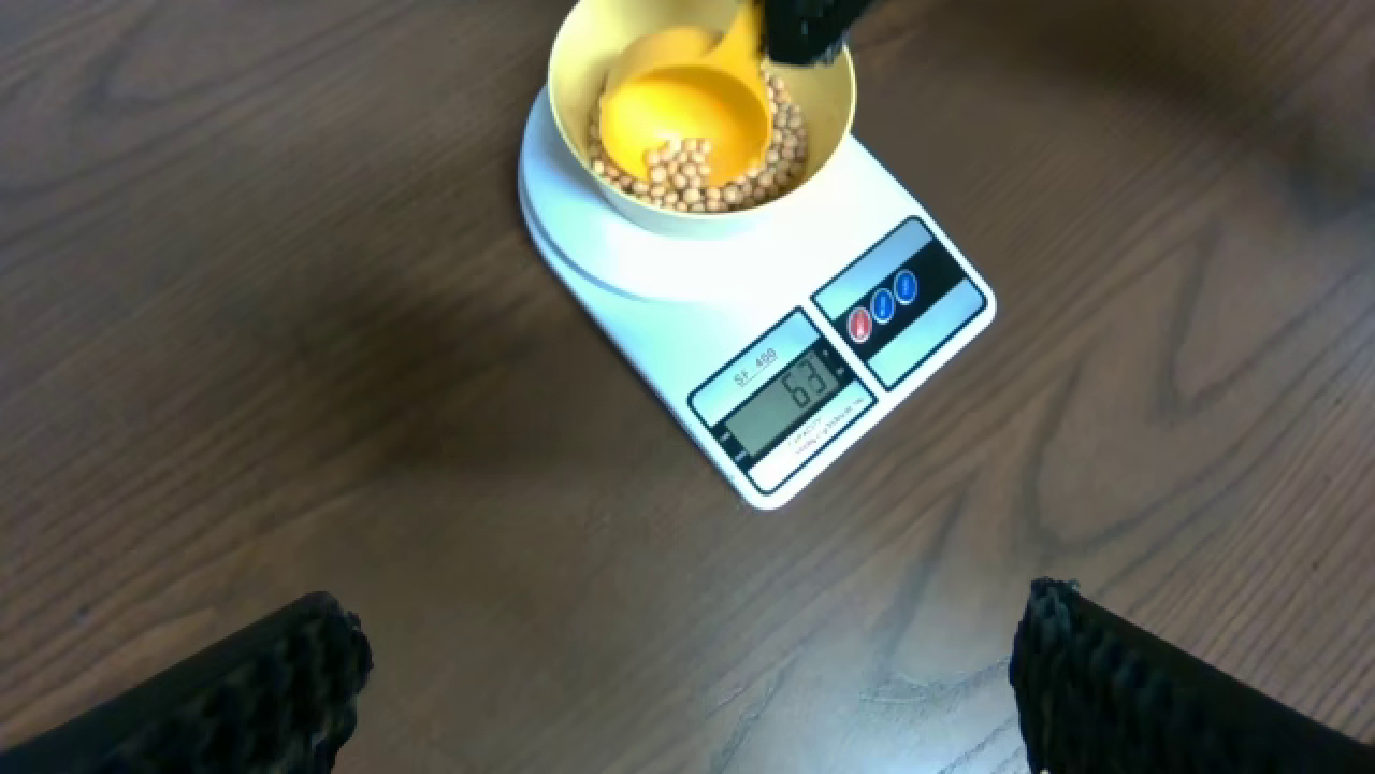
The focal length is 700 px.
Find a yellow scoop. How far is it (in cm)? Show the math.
Position in the image: (684, 84)
Endpoints: (602, 102), (763, 90)
Size in pixels = sqrt((763 - 602)**2 + (102 - 90)**2) = 161 px
Real size ~ 5.9 cm
Distance from the camera = focal length * real size / size in pixels = 700 * 5.9 / 161 = 25.7 cm
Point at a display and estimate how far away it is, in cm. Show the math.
Position in the image: (800, 390)
Endpoints: (739, 440), (825, 368)
Size in pixels = sqrt((825 - 739)**2 + (440 - 368)**2) = 112 px
Real size ~ 5.0 cm
Distance from the camera = focal length * real size / size in pixels = 700 * 5.0 / 112 = 31.2 cm
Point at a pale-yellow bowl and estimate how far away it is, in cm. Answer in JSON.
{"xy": [581, 54], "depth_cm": 28.3}
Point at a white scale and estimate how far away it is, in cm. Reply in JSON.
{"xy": [785, 323], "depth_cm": 31.0}
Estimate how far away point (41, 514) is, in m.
0.297
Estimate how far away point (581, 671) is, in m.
0.290
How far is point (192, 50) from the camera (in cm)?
35.8
